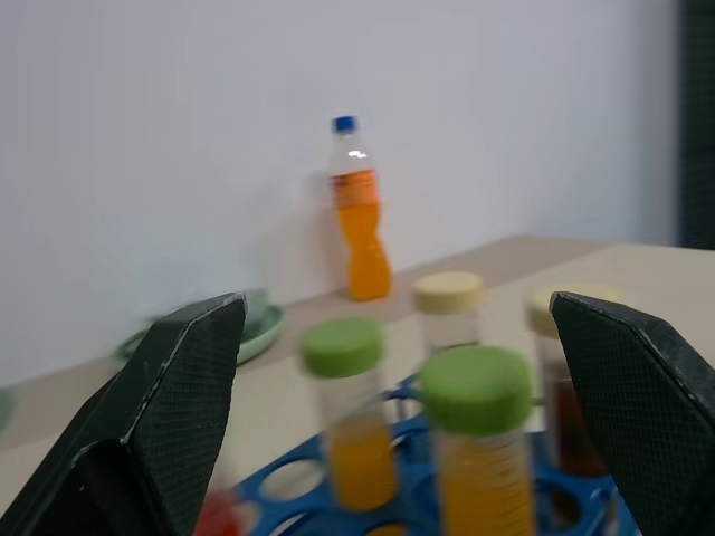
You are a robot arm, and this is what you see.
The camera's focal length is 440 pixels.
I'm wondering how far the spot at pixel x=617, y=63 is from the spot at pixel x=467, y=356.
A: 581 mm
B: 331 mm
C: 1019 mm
C
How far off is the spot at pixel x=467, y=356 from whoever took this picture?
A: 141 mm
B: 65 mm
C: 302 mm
A
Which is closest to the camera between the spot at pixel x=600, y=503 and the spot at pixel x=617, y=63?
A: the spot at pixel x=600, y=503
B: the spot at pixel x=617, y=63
A
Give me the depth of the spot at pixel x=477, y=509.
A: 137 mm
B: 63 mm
A
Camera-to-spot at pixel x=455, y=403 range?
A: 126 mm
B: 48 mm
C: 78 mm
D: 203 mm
A
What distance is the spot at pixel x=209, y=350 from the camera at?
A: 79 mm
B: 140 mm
A
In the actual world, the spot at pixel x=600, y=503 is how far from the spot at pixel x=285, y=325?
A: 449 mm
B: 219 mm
A
